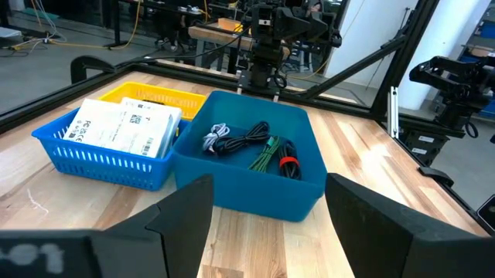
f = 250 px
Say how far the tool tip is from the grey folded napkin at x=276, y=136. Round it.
No grey folded napkin in view, so I can't say.
Where in the image can you see the teal tray?
x=247, y=190
